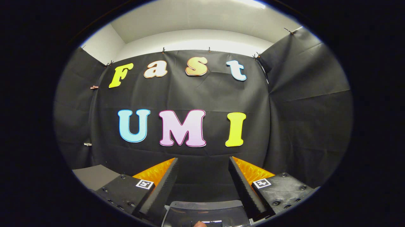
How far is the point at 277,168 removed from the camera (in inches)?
23.46

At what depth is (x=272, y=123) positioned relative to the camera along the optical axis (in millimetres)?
711

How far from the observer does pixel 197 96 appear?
2.166 ft

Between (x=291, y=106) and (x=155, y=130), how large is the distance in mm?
981

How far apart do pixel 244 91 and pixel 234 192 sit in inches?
37.02

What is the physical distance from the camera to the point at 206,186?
593 mm

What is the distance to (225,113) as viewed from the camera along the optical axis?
26.28 inches

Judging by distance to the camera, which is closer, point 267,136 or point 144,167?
point 144,167

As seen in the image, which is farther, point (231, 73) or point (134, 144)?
point (231, 73)

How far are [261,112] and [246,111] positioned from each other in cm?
13.9

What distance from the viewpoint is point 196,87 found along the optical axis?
66.7 centimetres

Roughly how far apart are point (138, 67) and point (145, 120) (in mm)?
508

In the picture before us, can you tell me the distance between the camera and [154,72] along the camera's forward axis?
2.065 ft

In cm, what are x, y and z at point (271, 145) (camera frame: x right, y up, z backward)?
(53.3, -25.7, -68.3)

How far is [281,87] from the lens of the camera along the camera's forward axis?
65.2cm

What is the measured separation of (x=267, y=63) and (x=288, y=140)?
2.793 ft

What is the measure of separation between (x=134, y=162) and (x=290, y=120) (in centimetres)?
118.7

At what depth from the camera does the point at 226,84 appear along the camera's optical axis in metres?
0.701

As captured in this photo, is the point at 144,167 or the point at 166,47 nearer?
the point at 144,167

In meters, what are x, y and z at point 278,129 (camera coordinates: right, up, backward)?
(0.585, -0.108, -0.675)

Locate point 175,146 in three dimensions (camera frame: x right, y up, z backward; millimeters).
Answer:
(-182, -204, -600)
